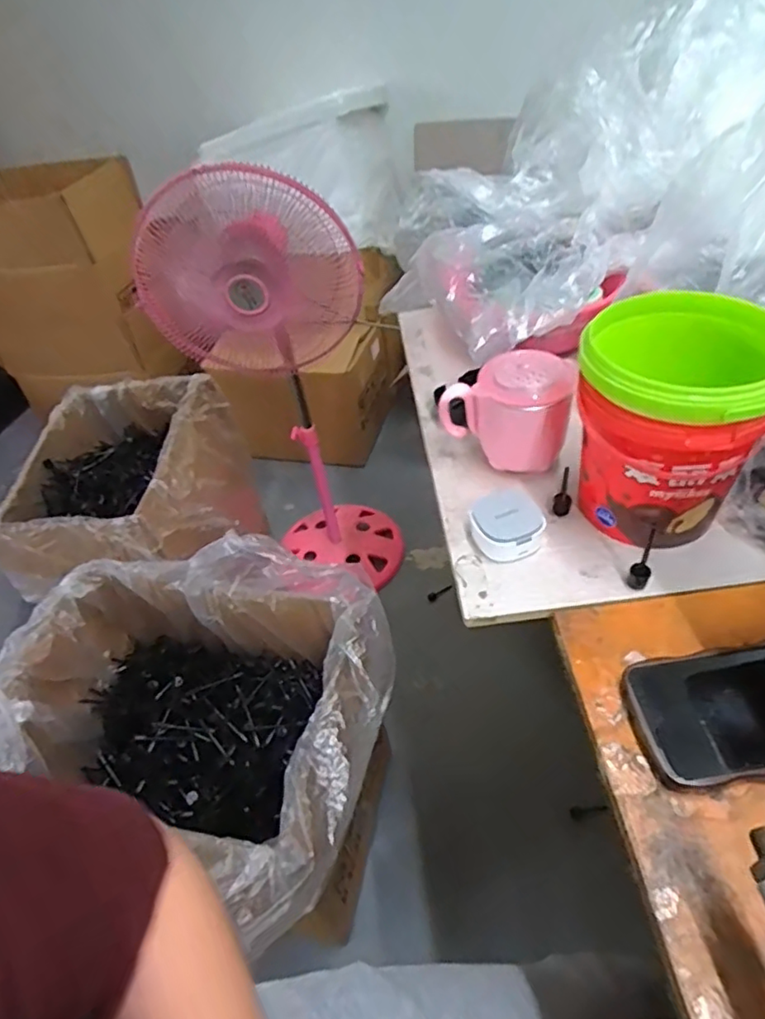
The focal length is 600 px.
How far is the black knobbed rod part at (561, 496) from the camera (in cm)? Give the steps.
Opposite edges: (568, 466), (559, 518)
Physical size ≈ 4.5 cm
Size in pixels = √((568 - 559)² + (518 - 466)²) = 53 px
Depth = focal length · physical size / size in pixels = 600 · 4.5 / 53 = 50.9 cm
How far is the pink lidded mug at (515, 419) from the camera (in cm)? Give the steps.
Opposite edges: (436, 408), (571, 408)
Physical size ≈ 12.0 cm
Size in pixels = 571 - 436 = 135 px
Depth = focal length · physical size / size in pixels = 600 · 12.0 / 135 = 53.3 cm
